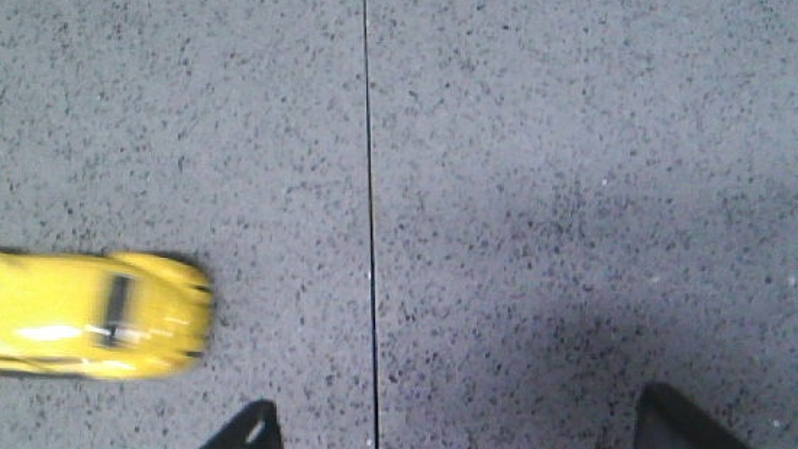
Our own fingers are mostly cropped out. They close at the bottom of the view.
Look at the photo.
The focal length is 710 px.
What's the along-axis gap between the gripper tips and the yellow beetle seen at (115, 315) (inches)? 4.8 in
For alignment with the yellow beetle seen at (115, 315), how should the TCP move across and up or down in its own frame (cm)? 11.9 cm to the left, then 3.5 cm down
